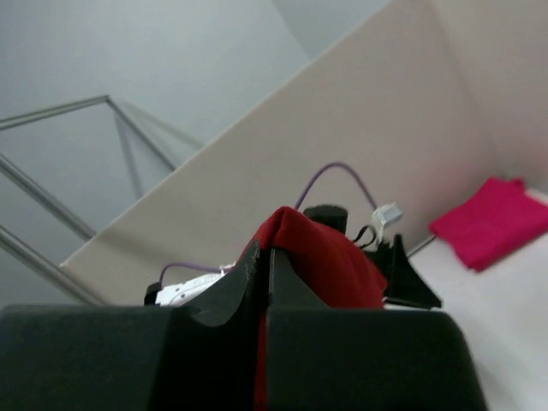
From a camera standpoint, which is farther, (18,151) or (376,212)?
(18,151)

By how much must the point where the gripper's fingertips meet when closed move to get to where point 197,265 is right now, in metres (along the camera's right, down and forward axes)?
(-0.205, 0.138, 0.690)

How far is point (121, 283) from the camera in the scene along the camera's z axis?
83.5cm

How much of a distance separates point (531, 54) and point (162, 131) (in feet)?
6.667

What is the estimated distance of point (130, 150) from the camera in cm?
213.5

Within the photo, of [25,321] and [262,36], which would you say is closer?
[25,321]

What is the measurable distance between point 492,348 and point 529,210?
0.323 meters

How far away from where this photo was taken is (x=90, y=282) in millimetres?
820

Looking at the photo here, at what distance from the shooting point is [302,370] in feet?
0.099

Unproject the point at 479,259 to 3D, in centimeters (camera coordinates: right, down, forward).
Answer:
(42.7, 12.1, 72.1)

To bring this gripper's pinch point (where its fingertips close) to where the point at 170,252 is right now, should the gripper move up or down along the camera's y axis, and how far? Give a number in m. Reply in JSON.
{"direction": "down", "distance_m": 0.101}

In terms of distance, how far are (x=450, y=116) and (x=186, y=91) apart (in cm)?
173.6

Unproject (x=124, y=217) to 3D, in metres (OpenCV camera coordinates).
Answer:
(-0.361, 0.032, 0.769)

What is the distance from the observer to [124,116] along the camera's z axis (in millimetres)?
2097

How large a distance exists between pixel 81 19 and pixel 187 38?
57.8 centimetres

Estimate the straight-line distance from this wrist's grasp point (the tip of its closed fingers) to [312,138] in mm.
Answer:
651

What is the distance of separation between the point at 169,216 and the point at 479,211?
0.742 meters

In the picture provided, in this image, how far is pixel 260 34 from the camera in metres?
2.087

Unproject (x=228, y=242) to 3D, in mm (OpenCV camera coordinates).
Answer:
(-132, 98, 834)

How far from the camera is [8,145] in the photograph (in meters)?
1.851

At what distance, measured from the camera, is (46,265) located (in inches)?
30.55

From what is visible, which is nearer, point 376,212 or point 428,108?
point 376,212

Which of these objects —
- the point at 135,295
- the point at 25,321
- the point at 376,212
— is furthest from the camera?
the point at 135,295

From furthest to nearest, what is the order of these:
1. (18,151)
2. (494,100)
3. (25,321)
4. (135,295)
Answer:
(18,151) > (135,295) > (494,100) > (25,321)

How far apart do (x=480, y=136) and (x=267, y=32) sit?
5.390 ft

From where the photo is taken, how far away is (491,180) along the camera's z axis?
84.5 cm

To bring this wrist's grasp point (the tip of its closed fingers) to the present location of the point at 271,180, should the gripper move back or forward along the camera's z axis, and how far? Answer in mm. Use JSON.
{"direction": "forward", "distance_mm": 644}
